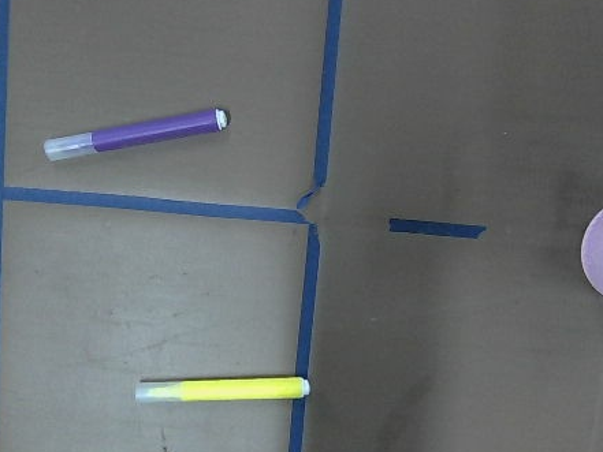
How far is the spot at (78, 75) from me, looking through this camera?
0.473 meters from the camera.
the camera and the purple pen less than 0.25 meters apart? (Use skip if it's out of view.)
nope
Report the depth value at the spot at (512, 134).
Close to 0.480 meters.
